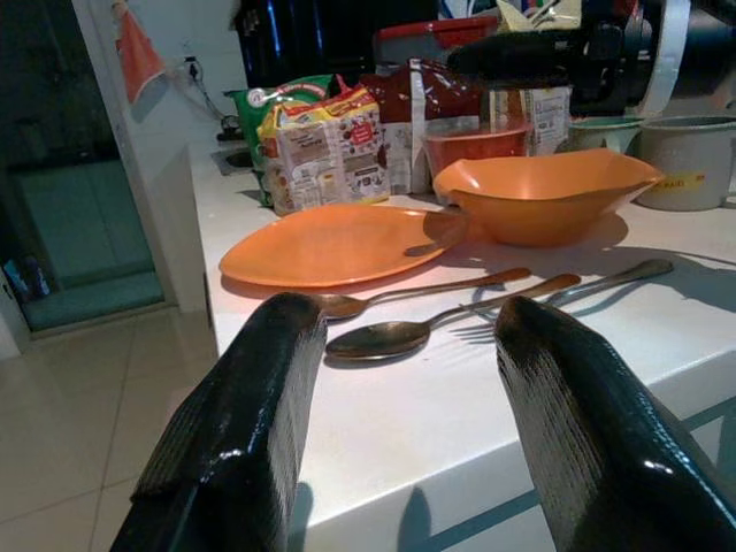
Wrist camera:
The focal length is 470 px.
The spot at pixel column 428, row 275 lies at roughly 39 centimeters from the camera.
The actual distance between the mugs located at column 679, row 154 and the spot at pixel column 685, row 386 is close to 29 centimeters.
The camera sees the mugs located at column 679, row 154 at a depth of 45 centimeters.
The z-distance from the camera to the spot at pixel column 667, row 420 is 6 centimeters.
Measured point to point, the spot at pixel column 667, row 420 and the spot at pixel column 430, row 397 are 19 centimeters apart.
